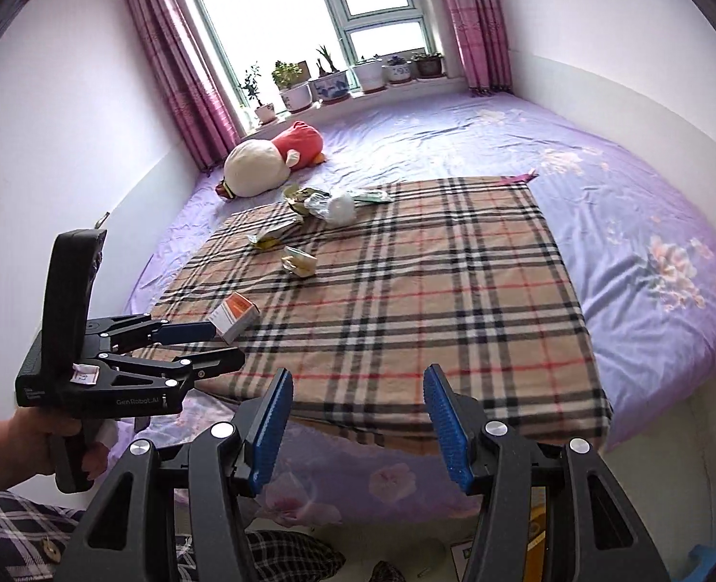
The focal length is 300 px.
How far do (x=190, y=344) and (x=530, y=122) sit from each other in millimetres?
1595

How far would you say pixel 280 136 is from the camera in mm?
1217

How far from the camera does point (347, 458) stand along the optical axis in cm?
40.9

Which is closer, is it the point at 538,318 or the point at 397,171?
the point at 538,318

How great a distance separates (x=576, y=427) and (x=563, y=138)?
131.9 cm

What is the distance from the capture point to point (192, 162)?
5.078ft

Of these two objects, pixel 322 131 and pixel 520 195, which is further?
pixel 322 131

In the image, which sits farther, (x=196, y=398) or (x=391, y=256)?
(x=196, y=398)

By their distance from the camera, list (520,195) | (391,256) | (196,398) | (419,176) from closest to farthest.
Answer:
(391,256) < (520,195) < (196,398) < (419,176)

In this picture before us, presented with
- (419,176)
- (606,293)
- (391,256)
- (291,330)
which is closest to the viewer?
(291,330)

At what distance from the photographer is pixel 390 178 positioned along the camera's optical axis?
1.012 meters

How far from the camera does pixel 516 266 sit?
0.863ft

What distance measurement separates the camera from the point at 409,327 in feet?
0.819

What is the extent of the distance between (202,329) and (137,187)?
1378 mm

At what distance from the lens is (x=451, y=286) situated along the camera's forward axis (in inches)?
10.62

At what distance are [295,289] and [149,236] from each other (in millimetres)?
1270

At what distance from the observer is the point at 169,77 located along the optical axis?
1.132m

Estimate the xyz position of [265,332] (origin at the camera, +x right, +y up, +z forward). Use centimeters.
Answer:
(-9.5, -4.3, 29.3)

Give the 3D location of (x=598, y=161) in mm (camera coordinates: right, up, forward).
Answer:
(892, 489, 754)

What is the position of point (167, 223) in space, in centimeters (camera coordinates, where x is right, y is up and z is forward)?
(-99.2, 36.0, 129.2)

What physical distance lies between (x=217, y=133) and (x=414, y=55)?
135.5cm

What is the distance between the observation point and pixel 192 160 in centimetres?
155.9

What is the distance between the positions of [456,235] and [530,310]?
5.29 inches
